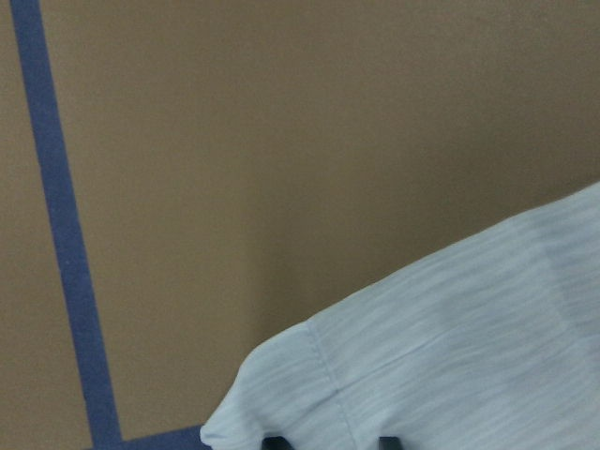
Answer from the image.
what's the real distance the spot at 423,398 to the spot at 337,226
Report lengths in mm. I'd say 66 millimetres.
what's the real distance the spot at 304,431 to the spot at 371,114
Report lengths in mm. I'd say 112 millimetres.
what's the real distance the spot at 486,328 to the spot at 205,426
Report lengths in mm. I'd say 102 millimetres.
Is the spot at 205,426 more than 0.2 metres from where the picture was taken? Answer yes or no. no
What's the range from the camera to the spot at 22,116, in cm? Its depth is about 15.2 centimetres.
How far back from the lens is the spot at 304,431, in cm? That's 14.7 centimetres.
